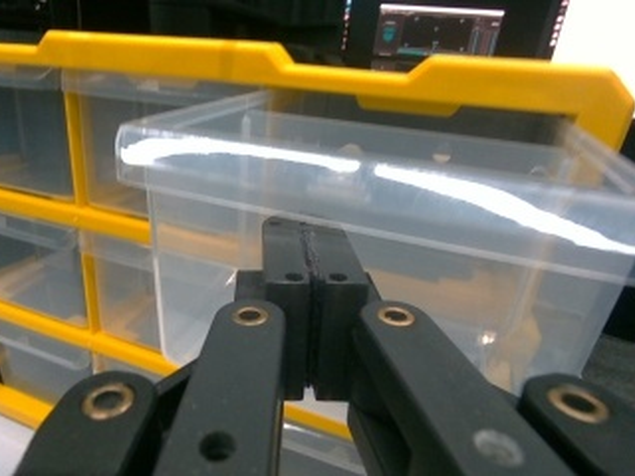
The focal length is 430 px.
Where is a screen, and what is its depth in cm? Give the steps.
Position in the image: (439, 30)
Edge pixels: (376, 37), (497, 37)
Span in the image = 497 − 376 = 121 px
Physical span ≈ 35.4 cm
Distance from the camera = focal length × physical span ÷ span in the image = 430 × 35.4 ÷ 121 = 125.8 cm
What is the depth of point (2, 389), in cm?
37.6
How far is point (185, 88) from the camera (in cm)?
20.8
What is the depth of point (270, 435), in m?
0.051
